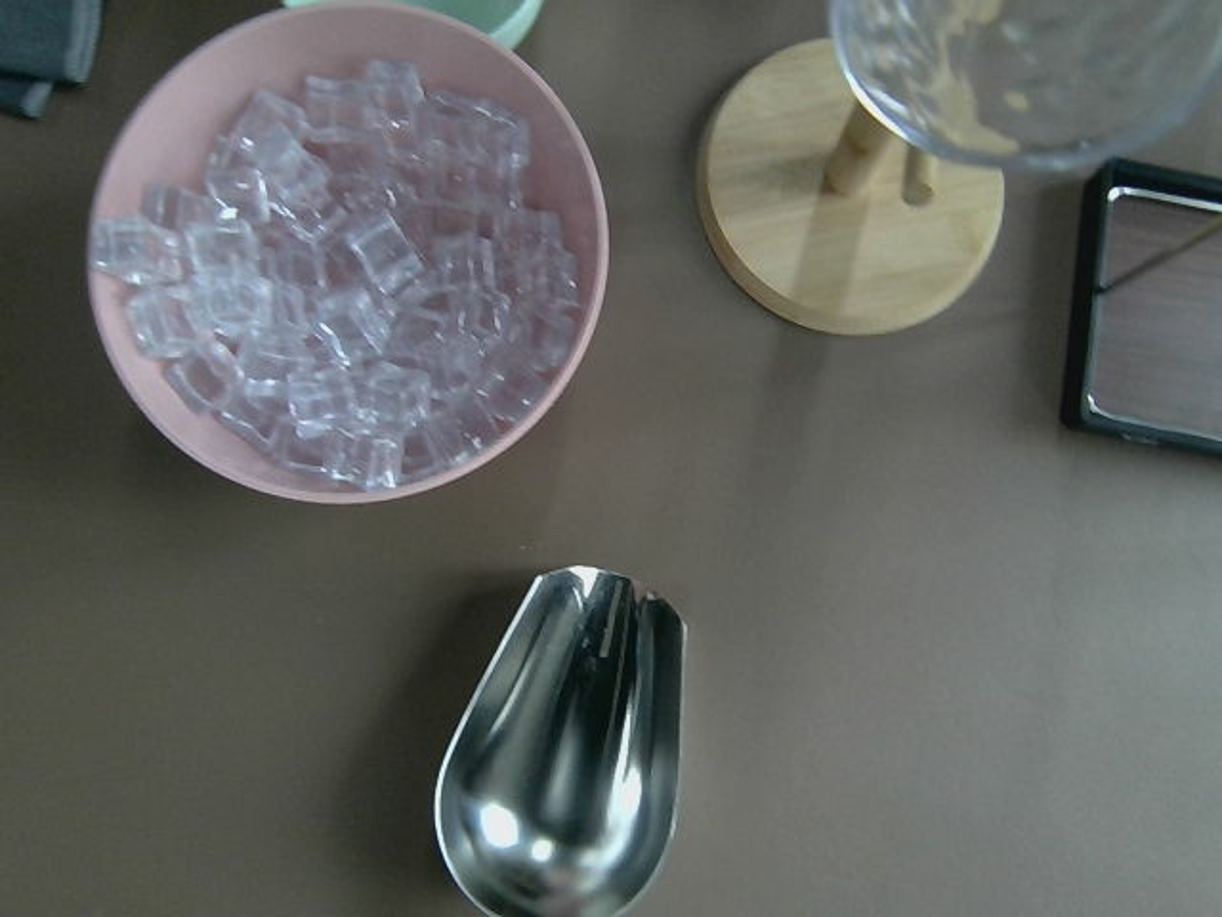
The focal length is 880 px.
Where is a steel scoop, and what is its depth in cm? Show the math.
Pixel: (558, 782)
Endpoints: (453, 738), (678, 748)
Size in pixels = sqrt((678 - 453)**2 + (748 - 738)**2) = 225 px
True size ~ 9.2 cm
Distance = focal length * true size / size in pixels = 880 * 9.2 / 225 = 36.0 cm
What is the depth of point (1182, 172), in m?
0.433
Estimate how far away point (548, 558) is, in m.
0.411
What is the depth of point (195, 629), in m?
0.405
